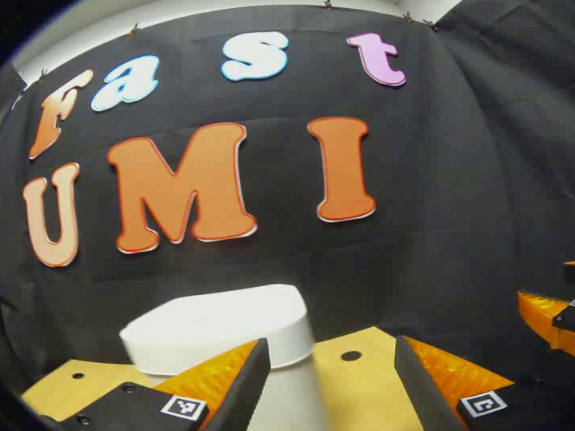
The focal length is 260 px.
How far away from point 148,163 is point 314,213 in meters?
0.44

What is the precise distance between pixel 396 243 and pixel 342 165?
25.2 cm

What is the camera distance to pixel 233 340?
0.630 feet

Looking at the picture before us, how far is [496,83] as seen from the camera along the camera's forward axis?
1.266 ft

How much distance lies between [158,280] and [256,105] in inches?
21.63

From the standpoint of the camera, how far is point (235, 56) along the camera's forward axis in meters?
0.60

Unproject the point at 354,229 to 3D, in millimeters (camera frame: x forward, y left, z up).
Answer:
(596, -160, -36)

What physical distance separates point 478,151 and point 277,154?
0.48 m

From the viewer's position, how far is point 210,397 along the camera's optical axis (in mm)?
77

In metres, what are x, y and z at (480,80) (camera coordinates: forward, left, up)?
(0.406, -0.442, 0.392)

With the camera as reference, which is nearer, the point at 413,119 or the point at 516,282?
the point at 516,282

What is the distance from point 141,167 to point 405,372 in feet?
2.20

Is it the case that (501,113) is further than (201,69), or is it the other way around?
(201,69)

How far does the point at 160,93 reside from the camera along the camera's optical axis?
1.861ft

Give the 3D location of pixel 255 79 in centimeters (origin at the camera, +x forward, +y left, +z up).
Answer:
(60.3, 10.1, 41.7)

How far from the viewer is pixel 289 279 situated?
23.97 inches

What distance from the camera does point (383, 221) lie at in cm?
58.1

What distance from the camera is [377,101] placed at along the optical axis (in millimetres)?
613

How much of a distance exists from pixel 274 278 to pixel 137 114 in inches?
24.40

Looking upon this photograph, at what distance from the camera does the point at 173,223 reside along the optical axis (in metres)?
0.58

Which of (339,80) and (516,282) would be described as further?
(339,80)
